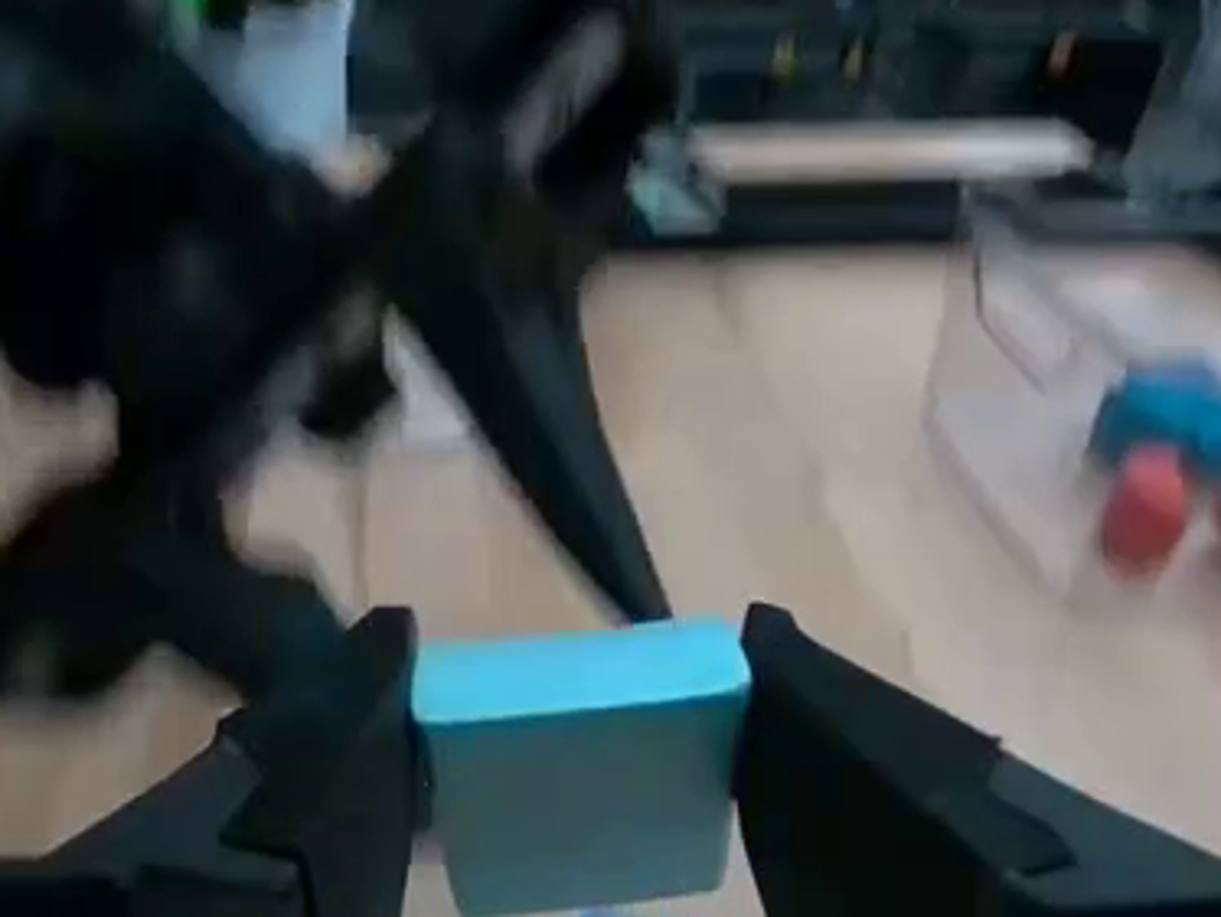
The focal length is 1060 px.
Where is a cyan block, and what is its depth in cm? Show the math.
Pixel: (582, 722)
Edges: (435, 782), (731, 755)
Apparent size = sqrt((731 - 435)**2 + (782 - 755)**2) = 297 px
True size ~ 2.6 cm
Distance from the camera = focal length * true size / apparent size = 1060 * 2.6 / 297 = 9.3 cm
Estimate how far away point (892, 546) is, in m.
0.412
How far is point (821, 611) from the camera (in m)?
0.384
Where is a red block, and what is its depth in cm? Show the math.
Pixel: (1147, 497)
Edges: (1126, 573), (1167, 449)
Apparent size = sqrt((1167 - 1126)**2 + (573 - 449)**2) = 131 px
True size ~ 4.9 cm
Distance from the camera = focal length * true size / apparent size = 1060 * 4.9 / 131 = 39.6 cm
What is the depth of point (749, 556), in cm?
40.6
